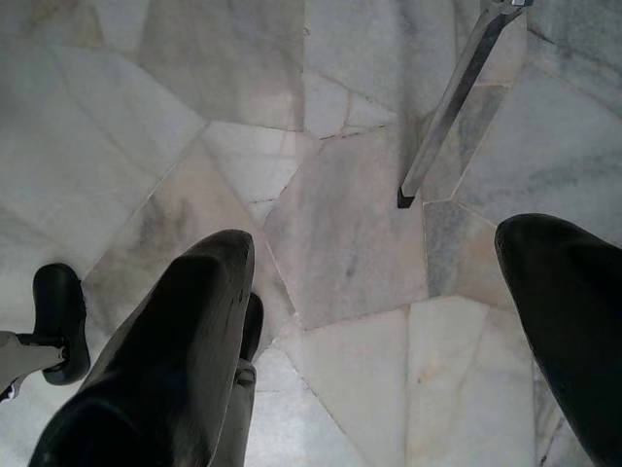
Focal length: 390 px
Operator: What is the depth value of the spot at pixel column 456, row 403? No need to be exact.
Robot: From the viewpoint of this photo, the spot at pixel column 456, row 403 is 0.69 m away.
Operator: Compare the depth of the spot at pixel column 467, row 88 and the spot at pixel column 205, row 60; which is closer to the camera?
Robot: Of the two, the spot at pixel column 467, row 88 and the spot at pixel column 205, row 60, the one nearest the camera is the spot at pixel column 467, row 88.
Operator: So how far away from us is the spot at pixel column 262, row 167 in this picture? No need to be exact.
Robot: Looking through the camera, the spot at pixel column 262, row 167 is about 0.65 m away.
